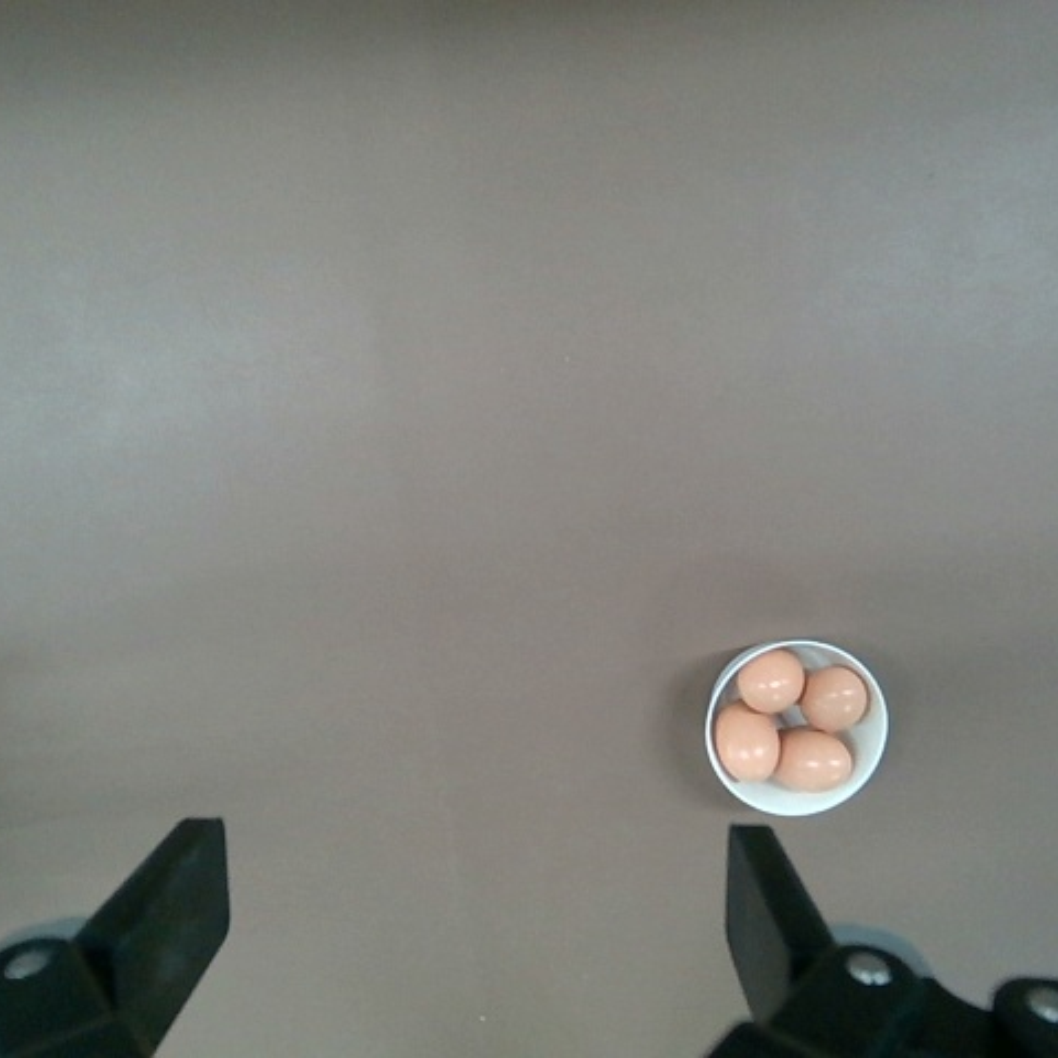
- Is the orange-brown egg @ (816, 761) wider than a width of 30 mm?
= yes
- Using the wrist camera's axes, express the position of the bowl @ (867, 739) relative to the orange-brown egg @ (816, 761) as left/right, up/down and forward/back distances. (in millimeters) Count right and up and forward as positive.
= (36, 12, 9)
